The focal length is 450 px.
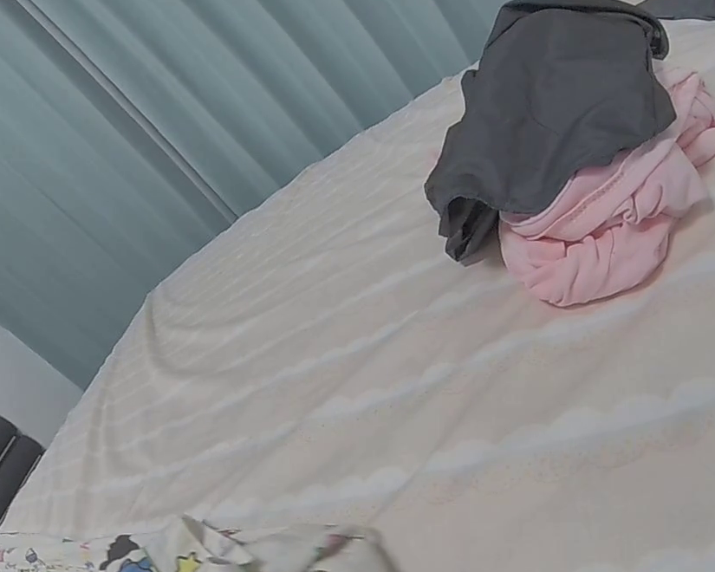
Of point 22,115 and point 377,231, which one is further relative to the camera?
point 22,115

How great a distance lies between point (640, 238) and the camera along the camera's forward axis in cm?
25.3

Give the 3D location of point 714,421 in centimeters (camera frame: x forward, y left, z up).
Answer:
(16.4, -15.8, -4.8)

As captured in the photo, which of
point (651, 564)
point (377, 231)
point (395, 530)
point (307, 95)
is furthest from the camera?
point (307, 95)

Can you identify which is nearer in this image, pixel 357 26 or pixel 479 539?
pixel 479 539

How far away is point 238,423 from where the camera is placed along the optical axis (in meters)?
0.41

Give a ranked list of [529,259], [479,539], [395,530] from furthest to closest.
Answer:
1. [529,259]
2. [395,530]
3. [479,539]

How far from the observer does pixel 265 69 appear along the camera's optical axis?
142.9cm

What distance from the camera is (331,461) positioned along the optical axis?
0.949ft

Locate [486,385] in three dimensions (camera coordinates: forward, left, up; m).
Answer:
(0.264, -0.079, -0.057)

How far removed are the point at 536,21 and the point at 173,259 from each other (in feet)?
5.65

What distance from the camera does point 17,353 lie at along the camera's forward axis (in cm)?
212.1

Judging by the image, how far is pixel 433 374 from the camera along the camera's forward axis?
0.30m

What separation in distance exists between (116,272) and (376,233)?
169.8cm

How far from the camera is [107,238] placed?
178.1 centimetres

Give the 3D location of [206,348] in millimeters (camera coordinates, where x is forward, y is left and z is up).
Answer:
(662, 231, -91)

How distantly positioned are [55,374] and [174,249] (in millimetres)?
1286

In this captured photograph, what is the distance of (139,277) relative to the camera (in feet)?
6.18

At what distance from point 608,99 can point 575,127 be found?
30 millimetres

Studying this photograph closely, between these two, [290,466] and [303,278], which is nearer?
[290,466]

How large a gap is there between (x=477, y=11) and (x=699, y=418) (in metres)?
1.43

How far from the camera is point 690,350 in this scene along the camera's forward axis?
19.8 centimetres

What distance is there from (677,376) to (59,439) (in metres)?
1.20
